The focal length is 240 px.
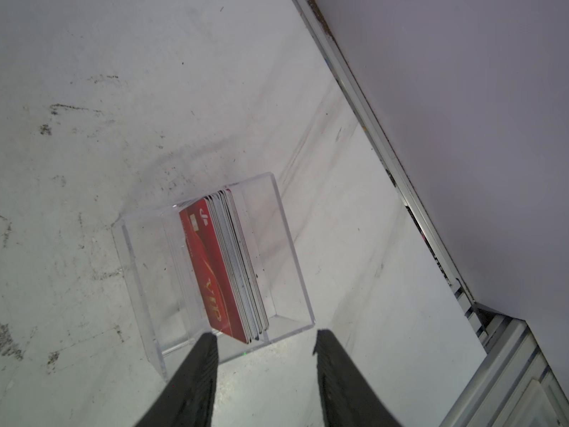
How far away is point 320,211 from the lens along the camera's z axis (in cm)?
24.8

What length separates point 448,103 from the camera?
26.9cm

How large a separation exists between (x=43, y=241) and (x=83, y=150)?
0.226ft

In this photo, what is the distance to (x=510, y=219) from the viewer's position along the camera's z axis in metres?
0.292

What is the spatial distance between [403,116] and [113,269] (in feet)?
1.127

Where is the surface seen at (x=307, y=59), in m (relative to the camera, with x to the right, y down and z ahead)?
(0.023, -0.152, 0.254)

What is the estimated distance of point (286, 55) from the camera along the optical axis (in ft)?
0.805

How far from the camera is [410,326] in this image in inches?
11.00

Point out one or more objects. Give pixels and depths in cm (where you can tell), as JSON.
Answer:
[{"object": "clear acrylic box", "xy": [291, 236]}, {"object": "credit cards", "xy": [241, 267], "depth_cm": 14.6}]

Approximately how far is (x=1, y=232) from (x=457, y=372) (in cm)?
45.3

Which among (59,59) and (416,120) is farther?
(416,120)

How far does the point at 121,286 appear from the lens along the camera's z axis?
178mm

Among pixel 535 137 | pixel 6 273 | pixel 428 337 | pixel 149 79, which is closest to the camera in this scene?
pixel 6 273

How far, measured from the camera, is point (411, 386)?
273 mm

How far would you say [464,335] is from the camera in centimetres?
30.8

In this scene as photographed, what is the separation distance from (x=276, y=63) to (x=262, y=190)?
12.2 centimetres

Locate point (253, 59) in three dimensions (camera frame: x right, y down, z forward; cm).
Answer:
(-3.1, -14.1, 23.2)

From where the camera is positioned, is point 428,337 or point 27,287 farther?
point 428,337
